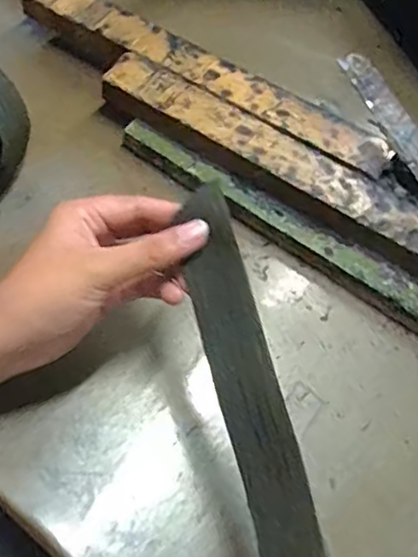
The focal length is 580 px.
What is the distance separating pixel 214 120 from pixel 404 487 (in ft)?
0.878

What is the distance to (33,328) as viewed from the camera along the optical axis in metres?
0.279

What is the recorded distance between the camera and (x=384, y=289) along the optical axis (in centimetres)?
40.7

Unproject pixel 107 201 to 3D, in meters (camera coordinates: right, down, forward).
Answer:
(-0.055, -0.042, 0.304)

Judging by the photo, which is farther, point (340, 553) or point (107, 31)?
point (107, 31)

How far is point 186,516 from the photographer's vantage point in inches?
13.41

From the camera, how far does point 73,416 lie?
1.160 feet

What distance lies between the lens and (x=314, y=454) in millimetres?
366

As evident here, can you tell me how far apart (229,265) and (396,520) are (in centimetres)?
18.6

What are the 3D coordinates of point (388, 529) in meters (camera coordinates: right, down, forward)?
(0.099, 0.140, 0.356)

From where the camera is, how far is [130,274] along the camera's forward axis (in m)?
0.290

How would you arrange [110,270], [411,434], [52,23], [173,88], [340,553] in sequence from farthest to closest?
1. [52,23]
2. [173,88]
3. [411,434]
4. [340,553]
5. [110,270]

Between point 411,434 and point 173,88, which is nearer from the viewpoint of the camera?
point 411,434

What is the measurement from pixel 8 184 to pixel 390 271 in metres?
0.278

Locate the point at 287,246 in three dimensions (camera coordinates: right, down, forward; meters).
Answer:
(0.054, -0.024, 0.424)

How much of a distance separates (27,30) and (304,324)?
1.137 ft

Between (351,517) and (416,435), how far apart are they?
6.8 centimetres

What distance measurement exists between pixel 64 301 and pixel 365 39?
421 mm

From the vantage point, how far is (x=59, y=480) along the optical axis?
33.8 cm

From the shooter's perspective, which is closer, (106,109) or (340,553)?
(340,553)

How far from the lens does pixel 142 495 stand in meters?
0.343

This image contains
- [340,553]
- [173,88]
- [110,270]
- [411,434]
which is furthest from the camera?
[173,88]

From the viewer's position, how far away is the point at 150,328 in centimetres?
38.5
